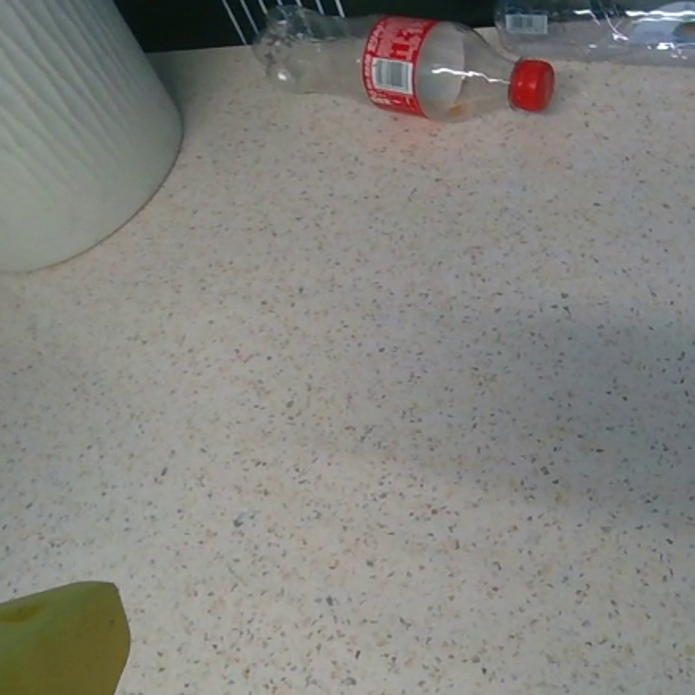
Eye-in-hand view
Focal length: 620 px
Prompt: how far forward must the claw go to be level with the red cap
Response: 0.362 m

Prompt: In order to align with the red cap, should the arm translate left or right?
Response: right

Prompt: Fingertips: closer than 0.2 m to the bottle at [424, 67]? Write 1 for yes and 0 for no.
Response: 0

